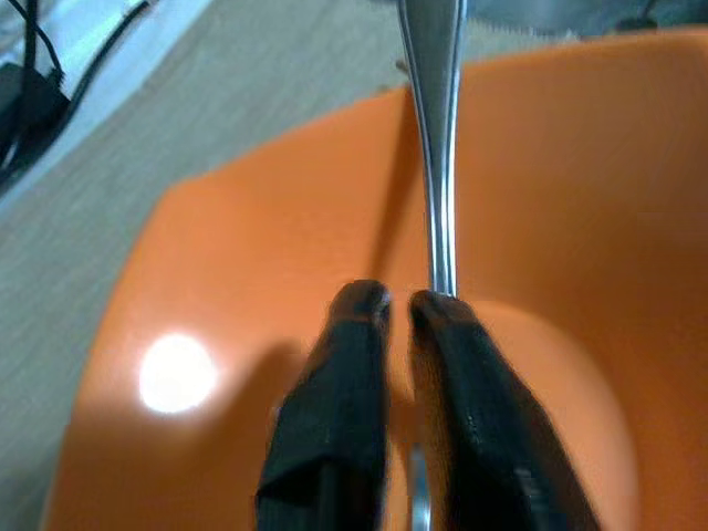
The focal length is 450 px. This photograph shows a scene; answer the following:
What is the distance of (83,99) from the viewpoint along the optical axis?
1.105 feet

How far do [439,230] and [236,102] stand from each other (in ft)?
0.62

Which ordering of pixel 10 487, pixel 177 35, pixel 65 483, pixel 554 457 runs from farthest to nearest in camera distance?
pixel 177 35
pixel 10 487
pixel 65 483
pixel 554 457

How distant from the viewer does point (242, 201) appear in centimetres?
15.2

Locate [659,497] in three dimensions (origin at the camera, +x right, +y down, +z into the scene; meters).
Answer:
(0.079, 0.061, 0.118)

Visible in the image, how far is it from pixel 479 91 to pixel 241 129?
0.17 meters

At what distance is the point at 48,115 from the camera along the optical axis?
12.71 inches

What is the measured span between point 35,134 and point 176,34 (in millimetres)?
124

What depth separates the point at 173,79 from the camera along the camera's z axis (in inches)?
11.90

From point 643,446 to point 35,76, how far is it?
401 mm

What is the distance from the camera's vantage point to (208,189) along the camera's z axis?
15.1 cm

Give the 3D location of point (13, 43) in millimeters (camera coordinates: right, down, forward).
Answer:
(-249, -162, 322)

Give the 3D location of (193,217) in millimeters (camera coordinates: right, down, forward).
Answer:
(-55, -16, 149)

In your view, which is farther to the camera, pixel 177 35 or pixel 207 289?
pixel 177 35

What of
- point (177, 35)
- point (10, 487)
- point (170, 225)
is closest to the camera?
point (170, 225)

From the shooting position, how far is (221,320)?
149 mm

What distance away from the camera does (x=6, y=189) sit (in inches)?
12.01

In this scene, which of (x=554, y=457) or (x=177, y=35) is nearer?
(x=554, y=457)

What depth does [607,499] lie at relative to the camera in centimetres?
12.0

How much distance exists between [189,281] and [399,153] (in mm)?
79

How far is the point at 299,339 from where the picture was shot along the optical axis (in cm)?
15.7

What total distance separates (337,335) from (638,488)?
0.334 ft

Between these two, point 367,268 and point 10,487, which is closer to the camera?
point 367,268
